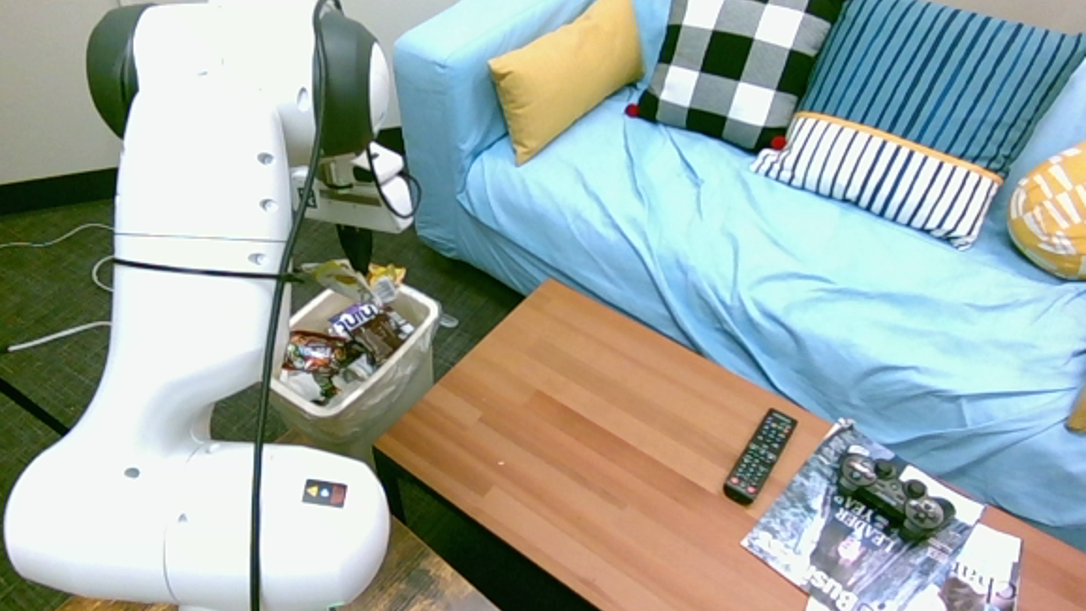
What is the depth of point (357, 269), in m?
1.157
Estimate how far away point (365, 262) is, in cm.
114.7
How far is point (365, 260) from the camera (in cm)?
114.5
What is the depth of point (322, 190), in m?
1.097
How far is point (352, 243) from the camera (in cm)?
113.2
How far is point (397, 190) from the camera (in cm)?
104.5
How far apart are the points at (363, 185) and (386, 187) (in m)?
0.031
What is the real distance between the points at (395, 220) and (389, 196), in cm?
3.8
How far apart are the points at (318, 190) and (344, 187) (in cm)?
6.3
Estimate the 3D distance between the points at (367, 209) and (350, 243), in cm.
8.4
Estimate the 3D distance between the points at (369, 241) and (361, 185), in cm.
12.4
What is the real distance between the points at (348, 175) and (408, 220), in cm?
10.7
